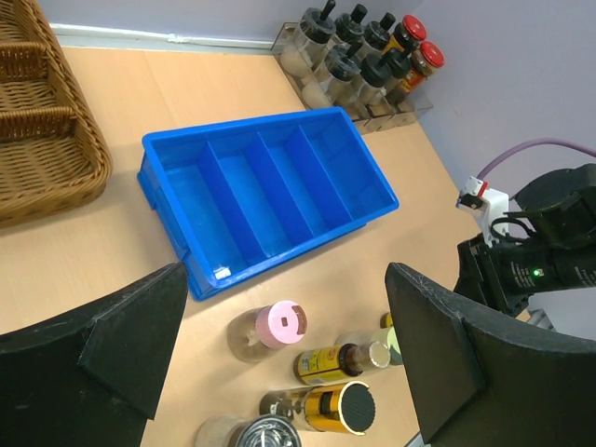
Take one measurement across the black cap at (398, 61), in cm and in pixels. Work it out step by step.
Actual span: about 6.0 cm
Edges: (393, 48), (404, 76)
Span in the image = sqrt((404 - 393)^2 + (76 - 48)^2) = 30 px
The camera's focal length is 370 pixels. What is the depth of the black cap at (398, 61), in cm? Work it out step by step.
Depth = focal length * actual span / span in the image = 370 * 6.0 / 30 = 74.0 cm
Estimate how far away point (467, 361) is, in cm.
7.9
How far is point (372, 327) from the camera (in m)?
0.569
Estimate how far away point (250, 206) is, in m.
0.543
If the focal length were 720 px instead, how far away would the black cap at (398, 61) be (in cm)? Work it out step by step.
Depth = focal length * actual span / span in the image = 720 * 6.0 / 30 = 144.0 cm
